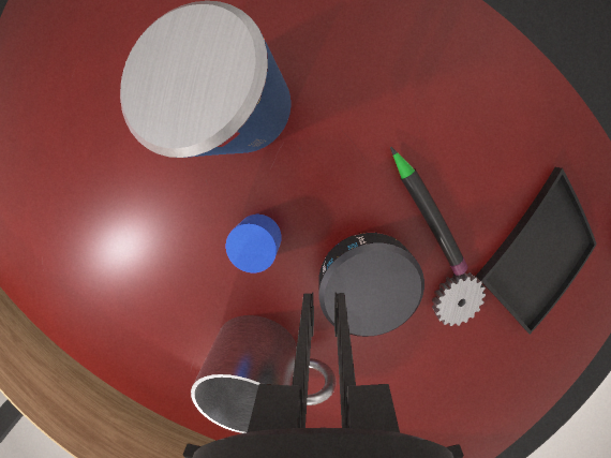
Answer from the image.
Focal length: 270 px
Please verify whether the lens is less than 490 millimetres from the can @ (371, 283). Reply YES or NO. YES
Give me the depth of the gear @ (451, 296). (in millimeters) A rough figure will do. Don't use digits. two hundred twenty-four millimetres
Quick one: depth of the mug @ (253, 362)? (in millimeters) A rough figure will do. Don't use digits. one hundred ninety-two millimetres
From the tray @ (540, 253), how far is the spot at pixel (388, 237)? (in millimeters) A rough figure will do. Don't use digits. one hundred eighty-nine millimetres
Find the real distance, not the image one, between the can @ (371, 283) and the marker @ (431, 213). (in millimeters) A rough figure will do. Don't use digits. seventy-three millimetres
So is the cylinder @ (254, 244) further from the camera than 130 millimetres, would you say? Reply YES or NO. YES
